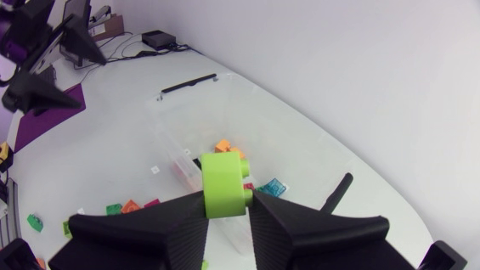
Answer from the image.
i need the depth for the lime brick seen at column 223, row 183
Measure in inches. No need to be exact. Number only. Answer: 4
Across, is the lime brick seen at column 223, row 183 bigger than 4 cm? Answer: nope
